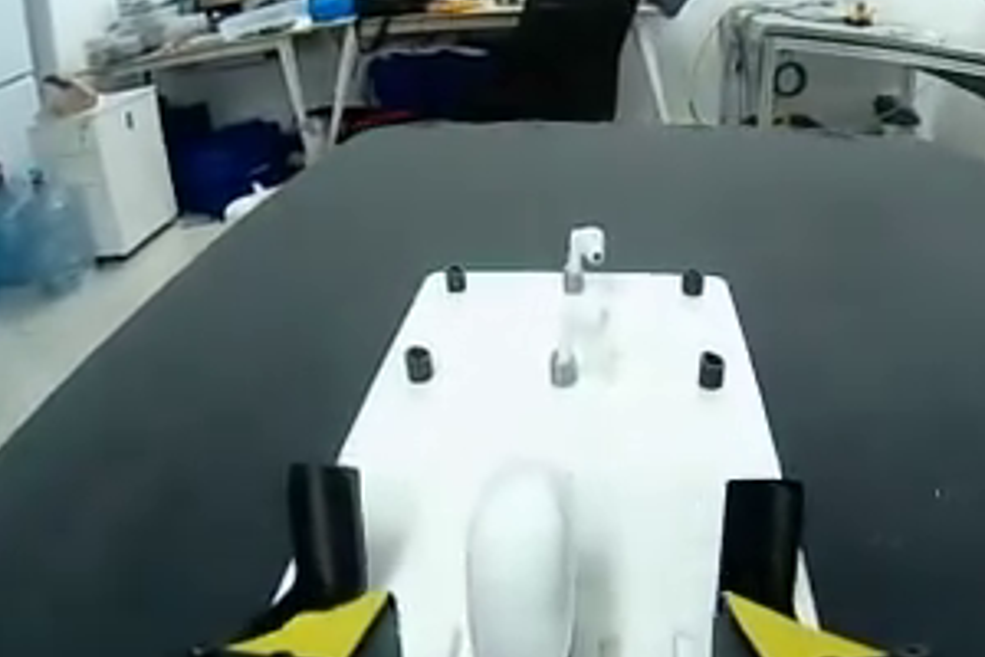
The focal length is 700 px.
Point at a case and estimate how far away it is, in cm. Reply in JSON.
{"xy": [520, 573], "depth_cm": 13.7}
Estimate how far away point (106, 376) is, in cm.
30.5
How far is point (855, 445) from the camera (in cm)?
25.8
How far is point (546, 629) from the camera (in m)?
0.137
